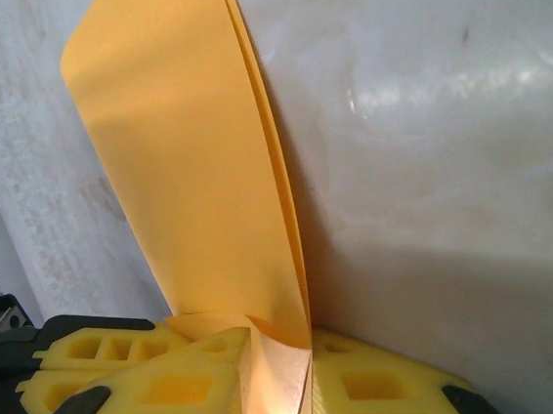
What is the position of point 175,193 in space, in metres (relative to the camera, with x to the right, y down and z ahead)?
(-0.031, -0.004, 0.116)

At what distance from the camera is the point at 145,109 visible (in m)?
0.111

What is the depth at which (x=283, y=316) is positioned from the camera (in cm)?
9.7

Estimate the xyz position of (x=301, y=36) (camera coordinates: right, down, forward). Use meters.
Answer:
(0.004, -0.030, 0.066)

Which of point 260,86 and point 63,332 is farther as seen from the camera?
point 63,332

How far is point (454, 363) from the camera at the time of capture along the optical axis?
0.066 m

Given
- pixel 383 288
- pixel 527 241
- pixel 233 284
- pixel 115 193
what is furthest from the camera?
pixel 115 193

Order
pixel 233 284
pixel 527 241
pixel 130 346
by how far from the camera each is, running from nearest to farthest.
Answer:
1. pixel 527 241
2. pixel 233 284
3. pixel 130 346

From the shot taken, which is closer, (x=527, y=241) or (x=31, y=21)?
(x=527, y=241)

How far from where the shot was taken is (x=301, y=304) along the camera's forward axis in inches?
3.54

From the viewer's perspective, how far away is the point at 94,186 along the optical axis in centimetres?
18.1

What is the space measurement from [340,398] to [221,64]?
0.223 feet

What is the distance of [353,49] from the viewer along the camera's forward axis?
2.36 inches

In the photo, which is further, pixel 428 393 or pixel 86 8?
pixel 86 8

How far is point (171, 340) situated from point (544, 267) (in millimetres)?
123

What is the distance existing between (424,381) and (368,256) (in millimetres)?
23

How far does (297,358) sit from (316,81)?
0.069 m

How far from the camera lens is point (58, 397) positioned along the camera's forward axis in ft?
0.383

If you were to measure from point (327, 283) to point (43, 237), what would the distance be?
13.52 inches

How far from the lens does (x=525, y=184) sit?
49mm

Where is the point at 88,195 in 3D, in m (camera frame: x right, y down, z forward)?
(-0.095, -0.006, 0.193)

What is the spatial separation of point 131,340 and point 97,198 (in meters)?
0.077

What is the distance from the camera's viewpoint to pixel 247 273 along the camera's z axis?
10.3 cm
